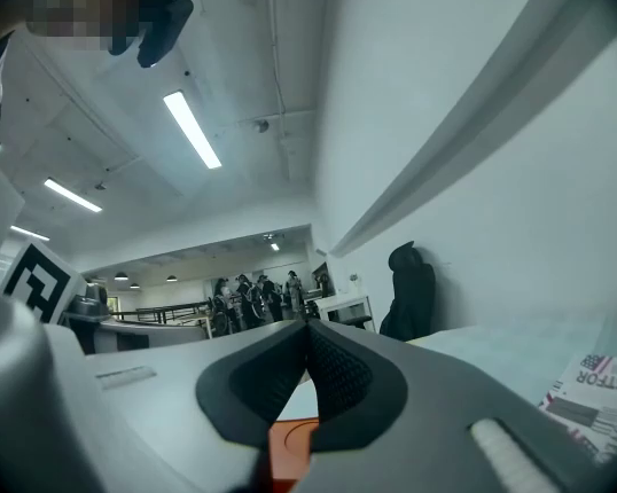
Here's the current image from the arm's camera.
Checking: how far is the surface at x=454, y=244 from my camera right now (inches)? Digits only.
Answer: 26.4
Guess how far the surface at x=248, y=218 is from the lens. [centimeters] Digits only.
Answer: 315.3
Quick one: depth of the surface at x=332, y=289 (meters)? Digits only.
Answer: 3.057
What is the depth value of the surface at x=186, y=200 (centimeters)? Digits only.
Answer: 312.3
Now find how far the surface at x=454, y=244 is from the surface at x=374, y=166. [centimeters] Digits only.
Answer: 64.2
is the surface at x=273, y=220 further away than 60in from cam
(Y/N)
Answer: Y
